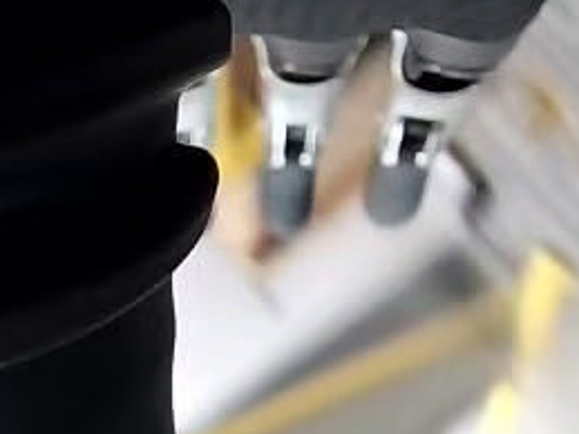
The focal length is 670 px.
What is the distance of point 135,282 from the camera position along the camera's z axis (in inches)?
2.37

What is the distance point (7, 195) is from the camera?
0.172ft

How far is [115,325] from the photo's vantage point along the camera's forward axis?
6.6cm

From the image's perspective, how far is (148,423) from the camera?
0.074 m

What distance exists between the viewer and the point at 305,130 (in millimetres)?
172

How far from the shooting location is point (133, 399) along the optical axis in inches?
2.79

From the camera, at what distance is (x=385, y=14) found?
0.099 meters

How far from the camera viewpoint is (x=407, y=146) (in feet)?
0.573

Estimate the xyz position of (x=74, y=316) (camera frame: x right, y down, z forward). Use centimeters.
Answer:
(-1.9, 0.9, 5.7)

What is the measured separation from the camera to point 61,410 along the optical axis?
6.5cm

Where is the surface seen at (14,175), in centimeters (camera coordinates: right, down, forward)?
(-2.1, -0.3, 5.1)
